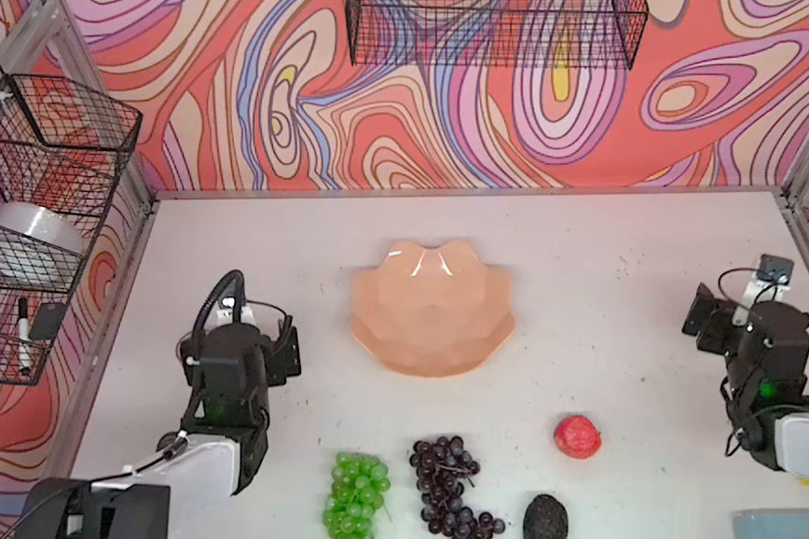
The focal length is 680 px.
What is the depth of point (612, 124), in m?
1.187
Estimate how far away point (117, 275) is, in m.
1.173
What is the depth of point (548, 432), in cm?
93.5
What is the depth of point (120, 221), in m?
1.218
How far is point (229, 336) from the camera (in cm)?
72.9
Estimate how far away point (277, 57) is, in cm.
107.0
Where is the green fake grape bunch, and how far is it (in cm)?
(359, 480), 84.9 cm
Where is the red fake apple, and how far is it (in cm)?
(578, 437), 88.8 cm
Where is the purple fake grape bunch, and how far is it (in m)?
(443, 468), 0.862 m
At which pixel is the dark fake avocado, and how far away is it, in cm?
(545, 520), 81.5 cm
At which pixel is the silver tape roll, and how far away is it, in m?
(27, 228), 0.749 m
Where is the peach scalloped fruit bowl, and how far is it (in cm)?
(425, 310), 106.1 cm
